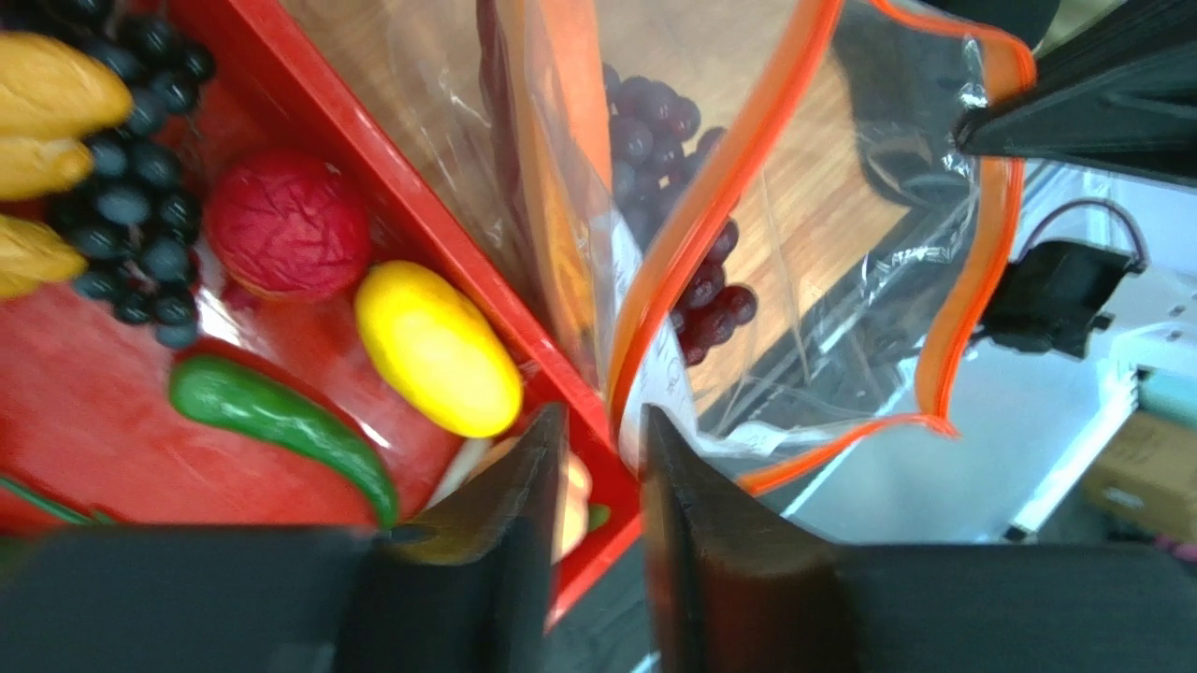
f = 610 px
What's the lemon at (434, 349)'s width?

I'd say 2.2 in.

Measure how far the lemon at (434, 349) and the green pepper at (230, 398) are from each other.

Estimated: 3.8 in.

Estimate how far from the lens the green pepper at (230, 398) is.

Roughly 11.0 in.

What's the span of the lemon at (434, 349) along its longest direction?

Probably 4.1 in.

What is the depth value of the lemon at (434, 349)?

Approximately 11.4 in.

